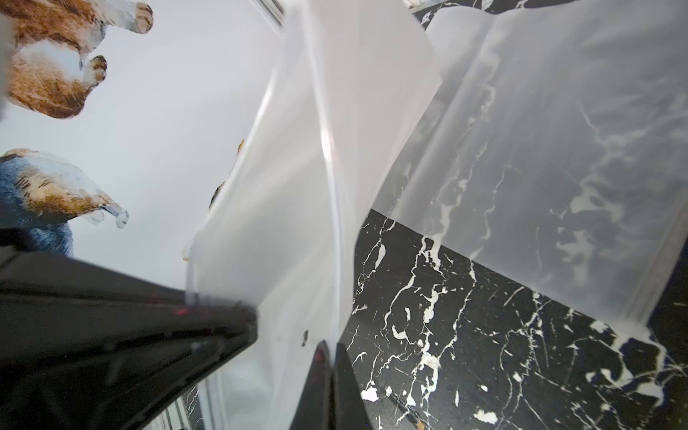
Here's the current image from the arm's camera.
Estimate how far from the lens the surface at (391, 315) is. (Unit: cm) 24.3 centimetres
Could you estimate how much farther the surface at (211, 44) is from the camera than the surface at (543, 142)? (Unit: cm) 25.1 centimetres
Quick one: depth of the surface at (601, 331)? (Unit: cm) 15.7 centimetres
